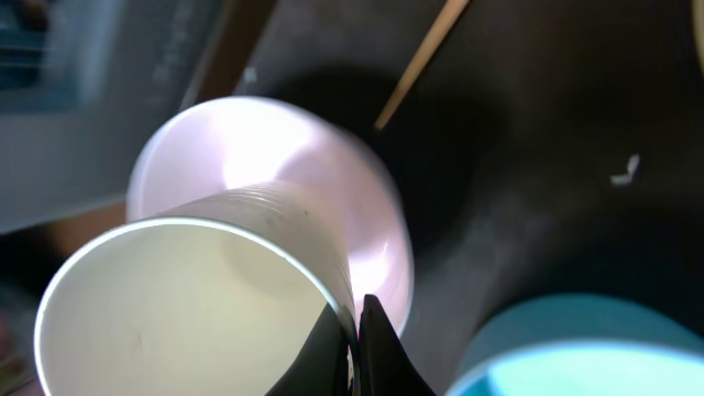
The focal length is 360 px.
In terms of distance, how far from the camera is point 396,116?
150mm

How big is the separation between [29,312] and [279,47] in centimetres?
25.9

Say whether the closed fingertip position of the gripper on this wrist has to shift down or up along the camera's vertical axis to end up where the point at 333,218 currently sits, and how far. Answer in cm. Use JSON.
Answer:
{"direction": "up", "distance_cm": 2.5}

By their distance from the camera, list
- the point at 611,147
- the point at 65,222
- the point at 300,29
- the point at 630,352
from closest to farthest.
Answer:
1. the point at 630,352
2. the point at 611,147
3. the point at 300,29
4. the point at 65,222

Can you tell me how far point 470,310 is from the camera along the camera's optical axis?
16.5 centimetres

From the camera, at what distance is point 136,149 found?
6.47 inches

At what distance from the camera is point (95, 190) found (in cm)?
16.1

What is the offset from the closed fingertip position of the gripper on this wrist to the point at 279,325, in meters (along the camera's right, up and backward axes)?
(-0.027, -0.015, -0.044)

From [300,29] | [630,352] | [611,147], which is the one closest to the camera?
[630,352]

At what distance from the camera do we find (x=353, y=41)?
0.480 feet

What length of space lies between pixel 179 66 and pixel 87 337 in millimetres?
109

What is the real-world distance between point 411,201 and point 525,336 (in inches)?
2.66

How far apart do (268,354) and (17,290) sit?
0.24 m

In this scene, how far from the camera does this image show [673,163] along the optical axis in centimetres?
12.6

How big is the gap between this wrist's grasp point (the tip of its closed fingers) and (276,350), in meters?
0.05

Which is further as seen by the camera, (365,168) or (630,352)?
(365,168)

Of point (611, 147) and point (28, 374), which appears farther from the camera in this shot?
point (28, 374)

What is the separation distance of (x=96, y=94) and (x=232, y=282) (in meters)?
0.09

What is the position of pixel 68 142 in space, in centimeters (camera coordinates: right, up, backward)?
(-10.5, 2.0, -13.3)

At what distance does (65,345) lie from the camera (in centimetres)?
9.2

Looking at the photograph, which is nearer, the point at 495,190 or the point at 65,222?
the point at 495,190

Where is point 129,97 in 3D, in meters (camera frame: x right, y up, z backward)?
(-0.088, 0.039, -0.141)

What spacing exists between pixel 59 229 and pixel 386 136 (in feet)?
0.78

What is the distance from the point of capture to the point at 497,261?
6.09 inches

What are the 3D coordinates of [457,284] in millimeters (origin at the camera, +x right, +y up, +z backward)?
(50, -40, -163)

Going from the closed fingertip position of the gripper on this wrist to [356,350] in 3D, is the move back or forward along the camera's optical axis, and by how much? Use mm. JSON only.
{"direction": "back", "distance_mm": 26}

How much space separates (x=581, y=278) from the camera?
0.480ft
